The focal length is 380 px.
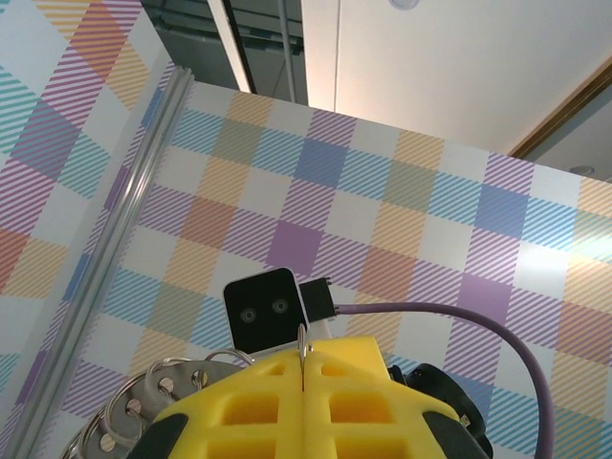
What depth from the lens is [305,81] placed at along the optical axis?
2700 millimetres

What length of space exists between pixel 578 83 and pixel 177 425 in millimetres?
2438

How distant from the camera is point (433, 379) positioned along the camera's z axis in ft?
0.80

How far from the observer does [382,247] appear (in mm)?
690

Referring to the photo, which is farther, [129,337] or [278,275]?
[129,337]

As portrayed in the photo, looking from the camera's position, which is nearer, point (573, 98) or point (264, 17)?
point (573, 98)

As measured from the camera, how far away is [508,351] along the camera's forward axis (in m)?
0.64

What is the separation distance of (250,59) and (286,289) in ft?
9.06

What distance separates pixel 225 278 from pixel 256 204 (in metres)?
0.15

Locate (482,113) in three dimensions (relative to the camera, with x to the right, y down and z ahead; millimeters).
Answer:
(1114, -720, 2285)

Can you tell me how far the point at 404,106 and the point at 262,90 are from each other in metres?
1.12

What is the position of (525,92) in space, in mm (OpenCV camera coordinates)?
(1231, -758, 2035)

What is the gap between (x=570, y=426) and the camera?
1.991 ft

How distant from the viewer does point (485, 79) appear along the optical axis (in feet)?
6.67

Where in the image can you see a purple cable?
(449, 311)

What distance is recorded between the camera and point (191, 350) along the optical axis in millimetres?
669

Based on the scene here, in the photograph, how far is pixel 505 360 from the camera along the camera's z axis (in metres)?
0.64

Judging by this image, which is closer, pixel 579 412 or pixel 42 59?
pixel 42 59
